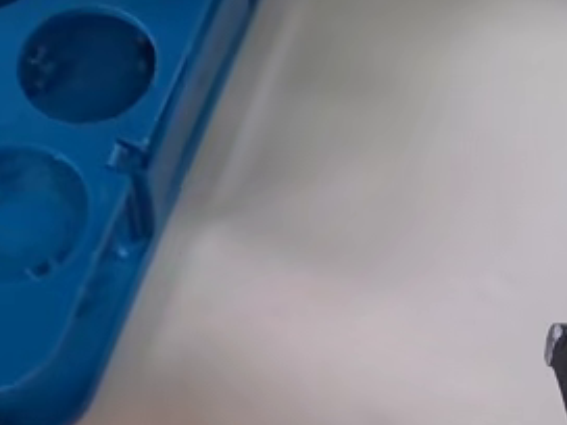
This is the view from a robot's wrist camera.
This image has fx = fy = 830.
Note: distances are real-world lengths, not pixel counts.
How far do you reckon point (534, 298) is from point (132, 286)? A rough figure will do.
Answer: 9 centimeters
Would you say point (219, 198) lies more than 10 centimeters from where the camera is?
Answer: yes
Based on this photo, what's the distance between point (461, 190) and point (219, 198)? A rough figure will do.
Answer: 6 centimeters
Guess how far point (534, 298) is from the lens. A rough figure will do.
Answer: 20 centimeters
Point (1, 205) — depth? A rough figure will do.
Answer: 16 centimeters
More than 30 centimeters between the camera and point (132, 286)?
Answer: no
